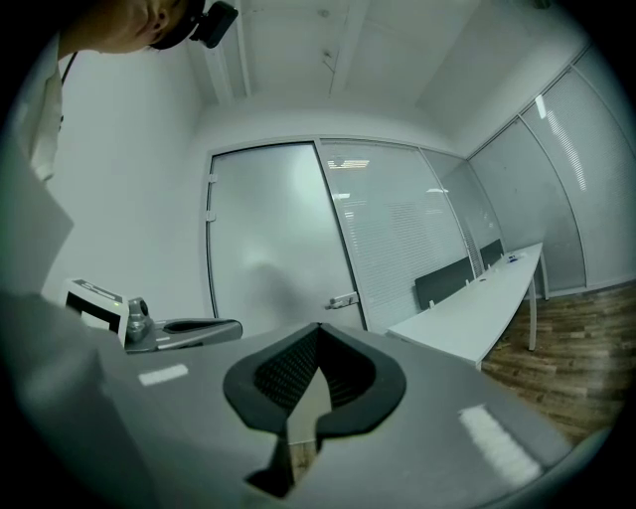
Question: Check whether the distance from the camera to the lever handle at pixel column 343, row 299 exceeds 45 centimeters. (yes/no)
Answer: Yes.

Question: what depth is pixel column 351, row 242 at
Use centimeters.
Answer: 94.5

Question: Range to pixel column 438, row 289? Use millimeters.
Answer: 911

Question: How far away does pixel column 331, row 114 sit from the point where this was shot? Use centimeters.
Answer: 126.6

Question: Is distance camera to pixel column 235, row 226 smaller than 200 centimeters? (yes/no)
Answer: Yes.

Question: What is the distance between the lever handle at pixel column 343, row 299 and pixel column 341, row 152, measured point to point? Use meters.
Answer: 1.167

